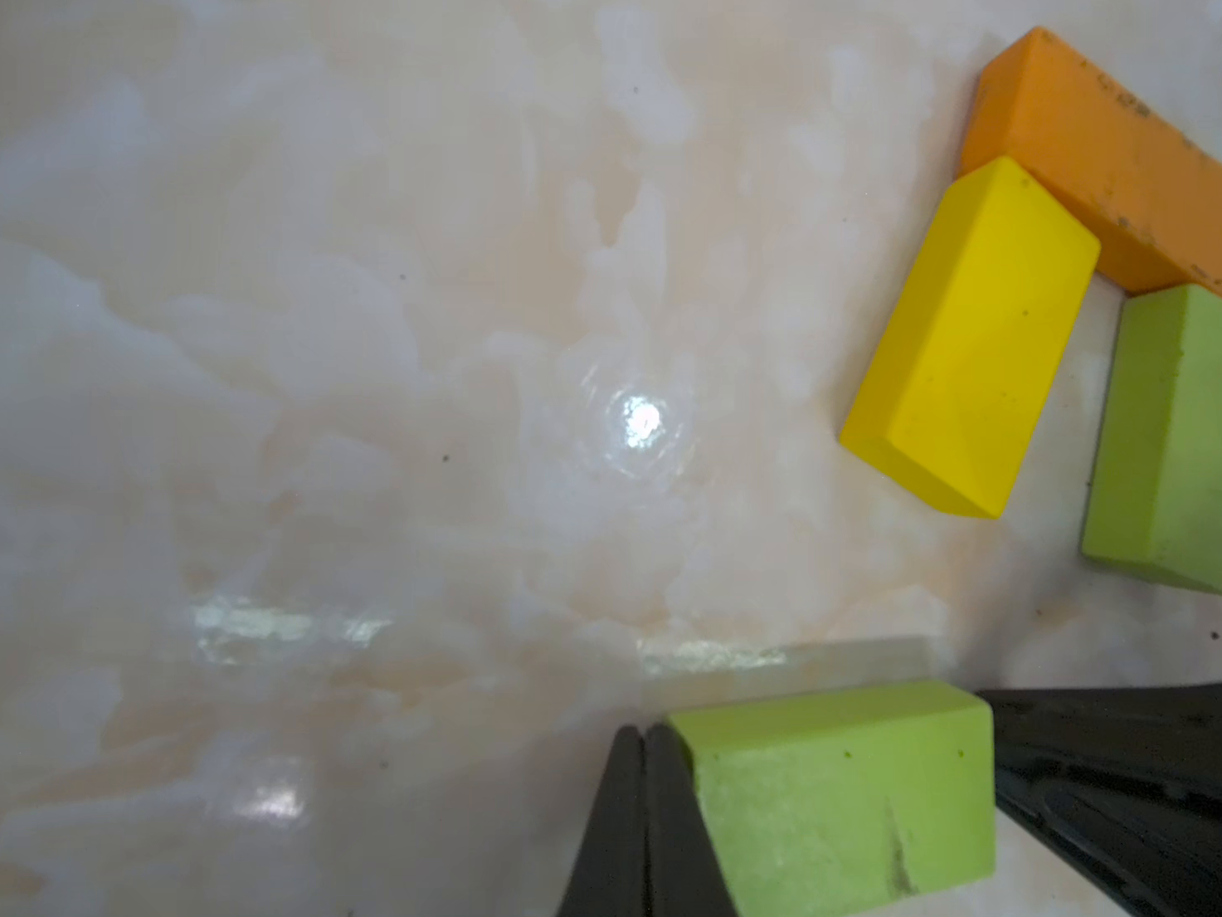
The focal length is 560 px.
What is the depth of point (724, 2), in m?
0.108
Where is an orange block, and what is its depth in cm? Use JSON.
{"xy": [1177, 216], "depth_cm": 12.2}
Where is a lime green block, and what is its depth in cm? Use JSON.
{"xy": [1194, 354], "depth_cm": 12.2}
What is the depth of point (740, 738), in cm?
9.1
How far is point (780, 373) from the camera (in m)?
0.109
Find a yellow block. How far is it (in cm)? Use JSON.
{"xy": [961, 371], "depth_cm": 10.3}
